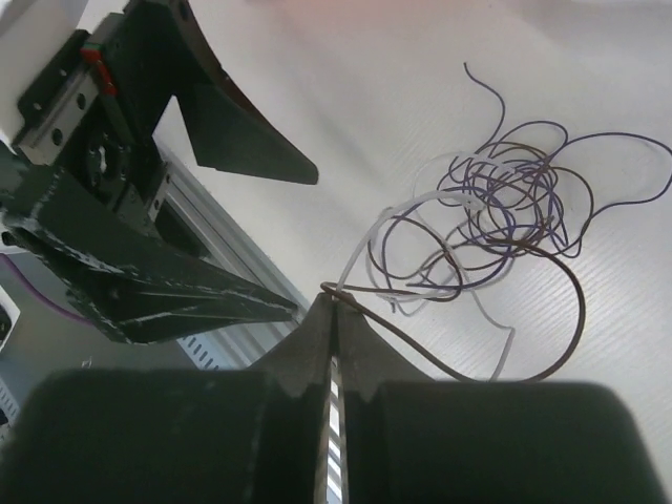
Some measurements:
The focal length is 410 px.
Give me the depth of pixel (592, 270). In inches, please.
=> 13.0
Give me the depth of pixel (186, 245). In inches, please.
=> 18.8
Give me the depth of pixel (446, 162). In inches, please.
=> 14.4
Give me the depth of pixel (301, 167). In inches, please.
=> 10.1
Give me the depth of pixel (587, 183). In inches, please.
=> 12.9
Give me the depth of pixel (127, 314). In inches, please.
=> 6.7
